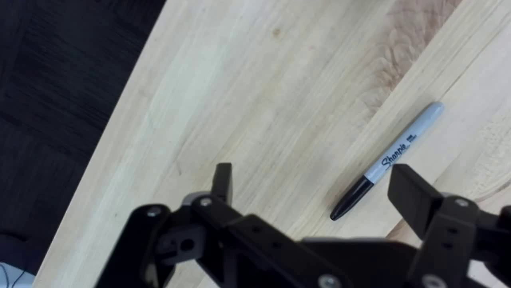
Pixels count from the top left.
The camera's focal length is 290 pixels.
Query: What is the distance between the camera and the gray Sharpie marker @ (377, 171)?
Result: ~256mm
